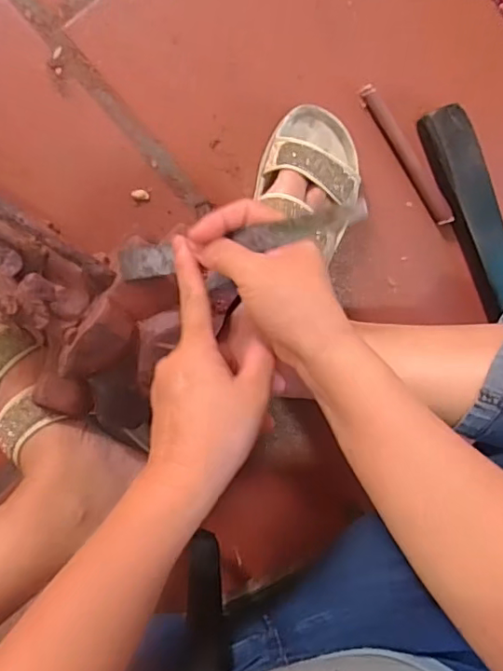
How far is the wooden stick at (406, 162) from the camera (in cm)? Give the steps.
Edges: (365, 85), (449, 225)
Physical size ≈ 15.2 cm
Size in the image = sqrt((449 - 365)^2 + (225 - 85)^2) = 163 px
Focal length ≈ 550 px
Distance from the camera = focal length * physical size / size in the image = 550 * 15.2 / 163 = 51.3 cm
